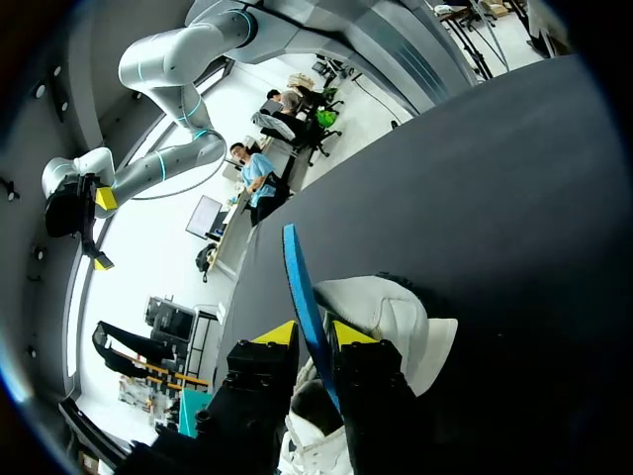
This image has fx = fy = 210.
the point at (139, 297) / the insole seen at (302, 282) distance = 316.1 cm
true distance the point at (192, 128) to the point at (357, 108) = 282.8 cm
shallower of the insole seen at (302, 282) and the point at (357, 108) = the insole seen at (302, 282)
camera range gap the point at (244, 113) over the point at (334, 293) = 331.2 cm
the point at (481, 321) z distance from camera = 12.4 cm
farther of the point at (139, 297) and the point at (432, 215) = the point at (139, 297)
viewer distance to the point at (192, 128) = 46.5 cm
